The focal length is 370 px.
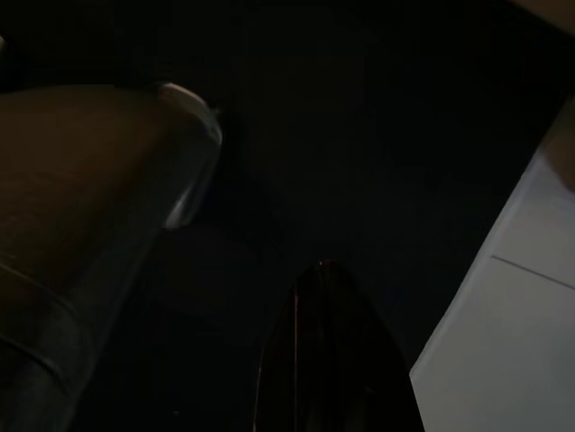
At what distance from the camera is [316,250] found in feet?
2.185

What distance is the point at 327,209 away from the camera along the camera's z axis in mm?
647

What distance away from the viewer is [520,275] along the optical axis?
0.737 meters

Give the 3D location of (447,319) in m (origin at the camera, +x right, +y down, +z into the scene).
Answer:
(0.320, 0.205, 0.733)

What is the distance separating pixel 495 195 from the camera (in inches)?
26.67

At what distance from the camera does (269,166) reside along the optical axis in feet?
2.010

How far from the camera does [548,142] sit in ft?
2.177

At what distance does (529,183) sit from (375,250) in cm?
31.4

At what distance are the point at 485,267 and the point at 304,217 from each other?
37.9cm

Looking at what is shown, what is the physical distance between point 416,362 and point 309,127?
51.5 cm

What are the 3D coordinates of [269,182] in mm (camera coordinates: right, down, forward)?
(-29, -57, 621)

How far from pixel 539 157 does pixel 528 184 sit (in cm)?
5.2

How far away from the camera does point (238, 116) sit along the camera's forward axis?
58.0 cm

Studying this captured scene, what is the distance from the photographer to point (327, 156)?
62.0cm

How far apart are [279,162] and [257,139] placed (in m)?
0.054

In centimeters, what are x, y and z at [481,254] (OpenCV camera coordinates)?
(38.2, 7.6, 72.3)

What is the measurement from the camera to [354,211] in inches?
25.75

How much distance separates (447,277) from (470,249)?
0.227 feet
